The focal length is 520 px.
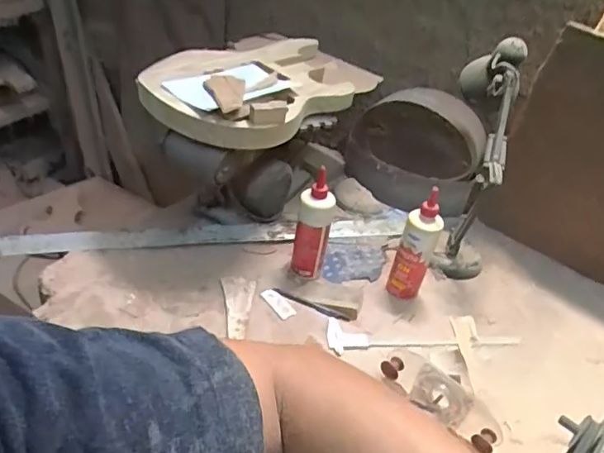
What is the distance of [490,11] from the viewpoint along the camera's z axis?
1108 millimetres

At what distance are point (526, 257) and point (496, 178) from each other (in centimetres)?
33.3

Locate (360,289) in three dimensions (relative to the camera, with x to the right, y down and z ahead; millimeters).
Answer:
(116, 125, 1023)

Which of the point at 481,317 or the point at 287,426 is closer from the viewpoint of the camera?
the point at 287,426

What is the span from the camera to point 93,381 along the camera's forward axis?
0.209 m

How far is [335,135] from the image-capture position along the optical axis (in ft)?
5.061

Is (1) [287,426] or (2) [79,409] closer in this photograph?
(2) [79,409]

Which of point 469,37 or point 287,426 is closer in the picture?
point 287,426

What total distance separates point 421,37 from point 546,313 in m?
0.656

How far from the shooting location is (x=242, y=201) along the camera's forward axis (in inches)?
45.68

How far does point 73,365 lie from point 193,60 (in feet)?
2.816

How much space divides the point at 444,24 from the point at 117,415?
1.156 metres

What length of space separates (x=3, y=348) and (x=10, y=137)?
1996 mm

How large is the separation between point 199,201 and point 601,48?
85.2 centimetres

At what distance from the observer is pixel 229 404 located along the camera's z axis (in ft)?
0.798

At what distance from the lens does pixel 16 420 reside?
0.593ft

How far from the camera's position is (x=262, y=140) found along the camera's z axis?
34.44 inches

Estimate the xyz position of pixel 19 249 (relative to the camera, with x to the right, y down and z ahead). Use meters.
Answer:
(-0.523, 0.042, 0.959)

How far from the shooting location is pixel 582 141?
1.060m

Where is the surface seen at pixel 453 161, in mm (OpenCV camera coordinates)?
(395, -169, 1353)

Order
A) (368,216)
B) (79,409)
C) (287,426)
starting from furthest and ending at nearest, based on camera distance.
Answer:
(368,216)
(287,426)
(79,409)

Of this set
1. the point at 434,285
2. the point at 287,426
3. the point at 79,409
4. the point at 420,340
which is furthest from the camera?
the point at 434,285

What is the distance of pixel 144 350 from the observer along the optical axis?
0.805 feet
